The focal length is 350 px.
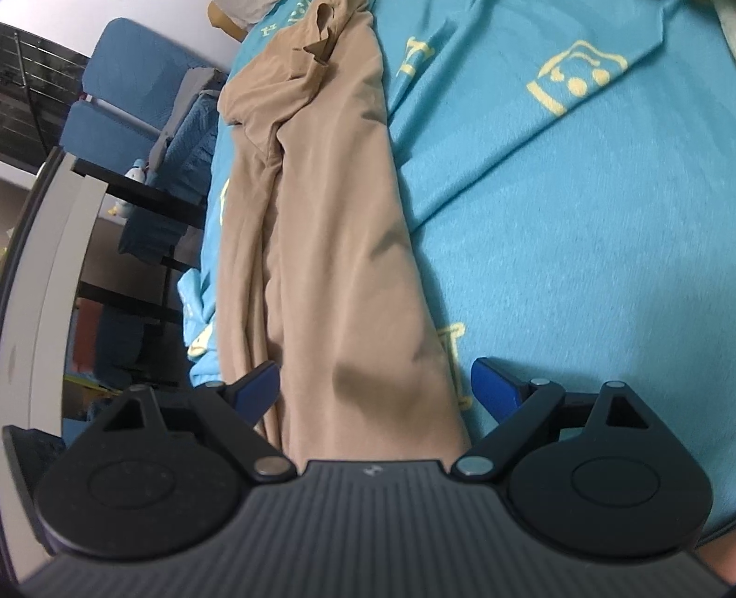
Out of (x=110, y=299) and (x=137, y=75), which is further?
(x=110, y=299)

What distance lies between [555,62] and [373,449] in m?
0.250

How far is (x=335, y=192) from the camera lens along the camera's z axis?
8.03 inches

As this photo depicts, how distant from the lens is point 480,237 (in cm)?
17.0

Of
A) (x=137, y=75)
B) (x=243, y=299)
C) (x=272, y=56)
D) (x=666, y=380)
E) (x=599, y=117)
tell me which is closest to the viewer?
(x=666, y=380)

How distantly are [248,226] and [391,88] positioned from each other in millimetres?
176

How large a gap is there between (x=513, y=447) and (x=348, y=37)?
388 mm

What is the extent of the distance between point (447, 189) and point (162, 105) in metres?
1.448

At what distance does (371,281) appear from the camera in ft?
0.579

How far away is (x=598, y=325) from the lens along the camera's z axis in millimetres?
124

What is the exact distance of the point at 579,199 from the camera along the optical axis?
139 mm

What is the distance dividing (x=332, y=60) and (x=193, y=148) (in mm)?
859

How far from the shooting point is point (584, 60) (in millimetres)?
137

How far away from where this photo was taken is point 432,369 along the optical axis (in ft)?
0.509

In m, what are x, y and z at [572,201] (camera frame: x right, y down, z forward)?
(0.098, -0.046, 0.141)

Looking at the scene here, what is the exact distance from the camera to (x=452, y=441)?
14.2cm

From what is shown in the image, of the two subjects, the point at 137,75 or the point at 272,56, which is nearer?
the point at 272,56

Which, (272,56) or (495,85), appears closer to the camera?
(495,85)

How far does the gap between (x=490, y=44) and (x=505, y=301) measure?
7.72 inches

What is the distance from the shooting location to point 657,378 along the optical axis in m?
0.102

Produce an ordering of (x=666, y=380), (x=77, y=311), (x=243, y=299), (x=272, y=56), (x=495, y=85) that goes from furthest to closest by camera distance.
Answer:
(x=77, y=311)
(x=272, y=56)
(x=243, y=299)
(x=495, y=85)
(x=666, y=380)

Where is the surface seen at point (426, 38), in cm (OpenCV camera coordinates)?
(4.6, -20.7, 21.7)

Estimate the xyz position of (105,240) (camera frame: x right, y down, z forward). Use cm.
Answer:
(-133.3, -27.8, 136.6)
